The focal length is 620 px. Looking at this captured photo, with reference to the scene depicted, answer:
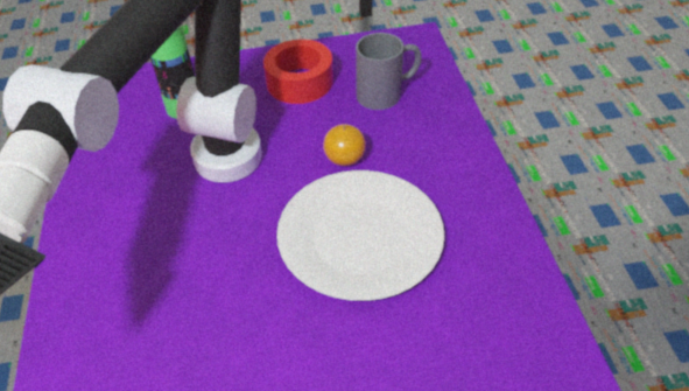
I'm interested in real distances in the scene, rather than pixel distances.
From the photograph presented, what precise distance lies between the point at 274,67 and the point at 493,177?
0.39 meters

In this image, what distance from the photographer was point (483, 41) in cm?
237.9

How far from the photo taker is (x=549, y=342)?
0.73 meters

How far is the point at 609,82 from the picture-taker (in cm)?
219.8

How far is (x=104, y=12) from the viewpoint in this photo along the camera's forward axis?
2.61 meters

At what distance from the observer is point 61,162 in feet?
1.94

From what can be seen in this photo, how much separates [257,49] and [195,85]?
31.3cm

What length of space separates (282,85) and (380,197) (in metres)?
0.27

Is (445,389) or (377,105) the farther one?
(377,105)

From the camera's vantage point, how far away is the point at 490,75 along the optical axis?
2243 millimetres

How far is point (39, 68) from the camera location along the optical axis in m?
0.65

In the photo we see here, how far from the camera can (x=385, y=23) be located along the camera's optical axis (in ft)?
8.13

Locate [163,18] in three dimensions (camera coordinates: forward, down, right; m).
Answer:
(0.706, -0.202, -0.206)

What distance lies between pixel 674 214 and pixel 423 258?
129.4 cm

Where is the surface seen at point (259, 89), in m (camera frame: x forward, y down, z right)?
(1.062, -0.181, -0.146)

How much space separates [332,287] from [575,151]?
1430 millimetres

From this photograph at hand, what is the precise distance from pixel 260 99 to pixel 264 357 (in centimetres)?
47.8

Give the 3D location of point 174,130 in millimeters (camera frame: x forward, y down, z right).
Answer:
(998, -106, -276)

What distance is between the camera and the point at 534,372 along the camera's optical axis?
708 mm
